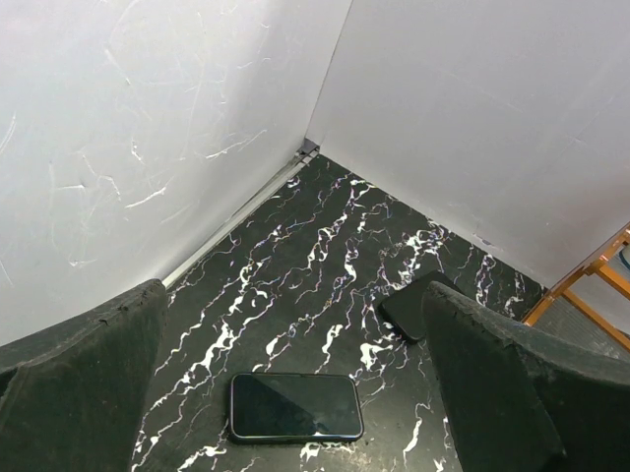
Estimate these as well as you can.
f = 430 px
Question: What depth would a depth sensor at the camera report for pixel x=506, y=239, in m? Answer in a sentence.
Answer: The camera is separated from pixel x=506, y=239 by 0.789m.

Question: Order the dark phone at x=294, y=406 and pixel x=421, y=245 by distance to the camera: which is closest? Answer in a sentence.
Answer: Looking at the dark phone at x=294, y=406 and pixel x=421, y=245, what sits nearer the lens is the dark phone at x=294, y=406.

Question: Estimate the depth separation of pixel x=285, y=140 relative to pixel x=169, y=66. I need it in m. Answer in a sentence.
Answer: The depth offset of pixel x=285, y=140 relative to pixel x=169, y=66 is 0.401m.

